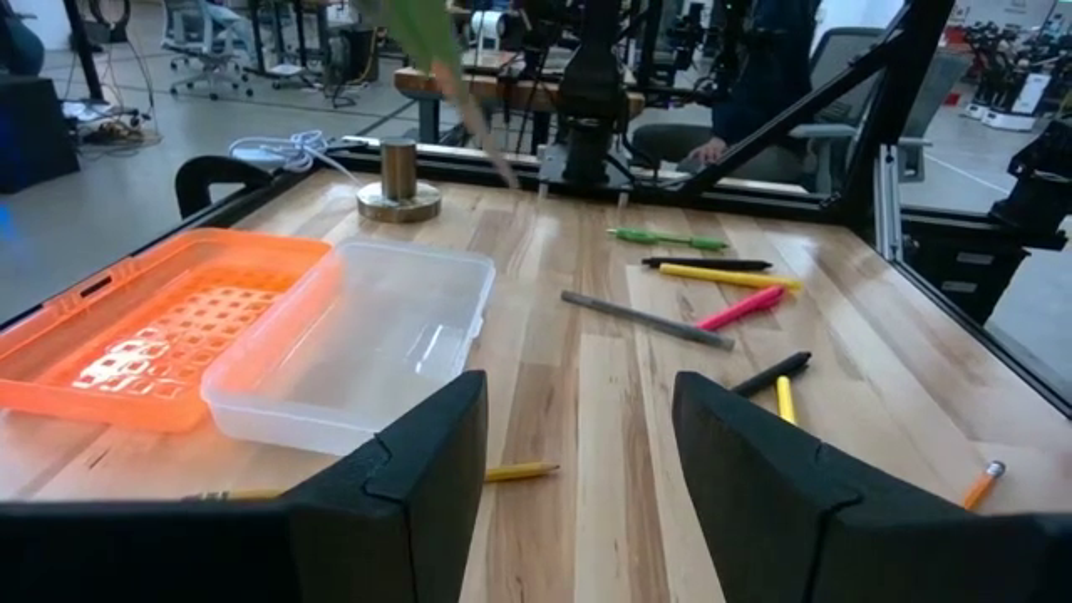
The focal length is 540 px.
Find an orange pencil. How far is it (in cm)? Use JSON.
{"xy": [995, 469], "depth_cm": 33.2}
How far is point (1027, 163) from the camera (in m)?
0.698
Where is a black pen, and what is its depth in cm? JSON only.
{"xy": [697, 262], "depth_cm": 56.9}
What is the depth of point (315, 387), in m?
0.348
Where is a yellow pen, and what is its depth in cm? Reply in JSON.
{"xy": [727, 277], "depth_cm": 54.2}
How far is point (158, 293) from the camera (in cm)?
40.2
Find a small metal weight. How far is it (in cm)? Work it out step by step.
Position in the image: (399, 200)
Edge pixels: (399, 139), (399, 221)
Apparent size = 221 - 139 = 82 px
Physical size ≈ 8.8 cm
Distance from the camera = focal length × physical size / apparent size = 540 × 8.8 / 82 = 58.0 cm
